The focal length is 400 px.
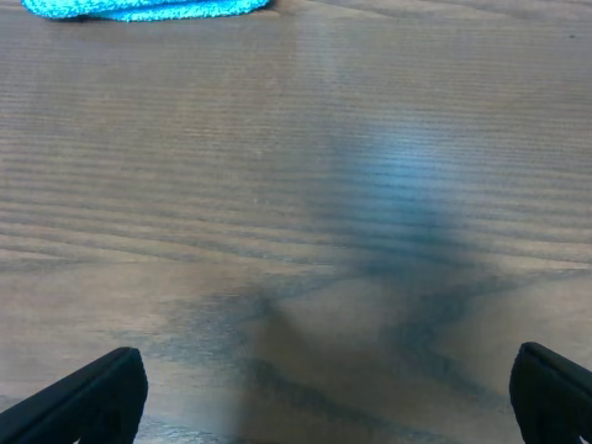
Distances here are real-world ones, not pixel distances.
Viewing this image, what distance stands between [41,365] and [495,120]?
0.265m

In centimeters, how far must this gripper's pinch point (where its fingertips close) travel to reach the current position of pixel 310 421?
8.6

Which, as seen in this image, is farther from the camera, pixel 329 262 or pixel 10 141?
pixel 10 141

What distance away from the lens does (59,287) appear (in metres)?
0.200

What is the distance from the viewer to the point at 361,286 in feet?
0.621

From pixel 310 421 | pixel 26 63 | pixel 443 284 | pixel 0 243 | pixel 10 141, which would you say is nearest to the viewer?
pixel 310 421

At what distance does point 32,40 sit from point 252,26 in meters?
0.147

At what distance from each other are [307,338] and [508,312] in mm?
94

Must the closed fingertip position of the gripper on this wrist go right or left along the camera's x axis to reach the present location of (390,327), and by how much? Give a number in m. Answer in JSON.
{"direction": "right", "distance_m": 0.038}

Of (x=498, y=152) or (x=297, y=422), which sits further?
(x=498, y=152)

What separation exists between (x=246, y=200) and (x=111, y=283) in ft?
0.251

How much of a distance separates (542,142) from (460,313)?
11.5cm

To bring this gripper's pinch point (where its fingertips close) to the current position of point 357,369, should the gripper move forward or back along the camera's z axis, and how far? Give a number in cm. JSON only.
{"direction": "forward", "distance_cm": 7.9}

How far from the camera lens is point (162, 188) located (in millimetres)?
220

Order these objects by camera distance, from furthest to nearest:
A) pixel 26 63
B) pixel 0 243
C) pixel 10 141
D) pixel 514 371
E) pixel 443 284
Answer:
pixel 26 63
pixel 10 141
pixel 0 243
pixel 443 284
pixel 514 371

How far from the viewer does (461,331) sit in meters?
0.177

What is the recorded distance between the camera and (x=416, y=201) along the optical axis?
20.7 cm

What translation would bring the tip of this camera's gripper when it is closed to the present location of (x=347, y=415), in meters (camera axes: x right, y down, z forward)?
(0.016, 0.047, 0.071)

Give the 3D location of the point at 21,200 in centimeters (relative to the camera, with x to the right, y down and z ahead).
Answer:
(-14.7, -1.2, 22.3)

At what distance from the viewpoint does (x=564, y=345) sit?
0.560 feet

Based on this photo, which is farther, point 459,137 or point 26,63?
point 26,63

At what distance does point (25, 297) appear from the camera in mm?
199

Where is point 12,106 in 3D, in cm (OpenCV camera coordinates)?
(-17.2, -7.0, 25.3)

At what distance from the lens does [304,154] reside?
0.224 metres

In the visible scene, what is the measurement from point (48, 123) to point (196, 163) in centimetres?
9.7

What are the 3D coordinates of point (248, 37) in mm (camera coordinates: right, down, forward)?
(-31, -123, 268)

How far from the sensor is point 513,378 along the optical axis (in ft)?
0.301
